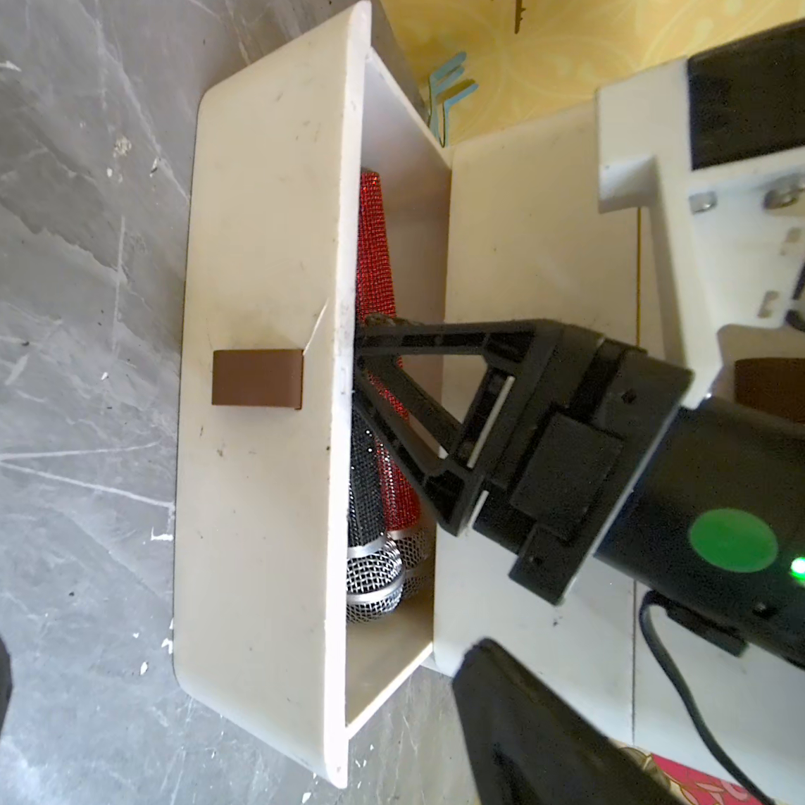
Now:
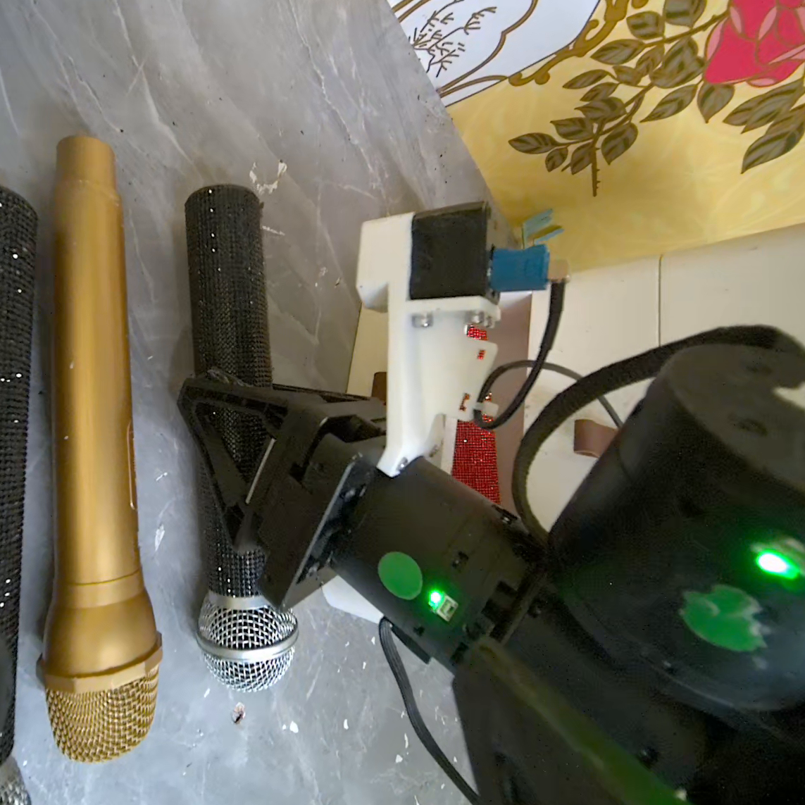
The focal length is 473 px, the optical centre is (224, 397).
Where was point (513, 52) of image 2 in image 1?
out of view
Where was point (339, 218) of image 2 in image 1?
[147, 47]
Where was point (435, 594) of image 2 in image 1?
moved
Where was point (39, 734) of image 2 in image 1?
out of view
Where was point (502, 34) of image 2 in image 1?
out of view
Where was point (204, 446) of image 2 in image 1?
moved
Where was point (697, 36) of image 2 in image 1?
out of view
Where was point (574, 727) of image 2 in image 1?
on the gripper
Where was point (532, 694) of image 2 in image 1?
on the gripper
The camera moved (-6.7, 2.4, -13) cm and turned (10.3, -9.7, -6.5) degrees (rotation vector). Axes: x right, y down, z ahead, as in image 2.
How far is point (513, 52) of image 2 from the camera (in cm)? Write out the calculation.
Match in image 1: out of view, so can't triangulate
Depth by eye ≈ 43.1 cm
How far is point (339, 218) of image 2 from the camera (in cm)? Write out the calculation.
Match in image 1: (147, 47)
Lens distortion: small, but non-square pixels can throw off triangulation
Depth by eye ≈ 34.7 cm
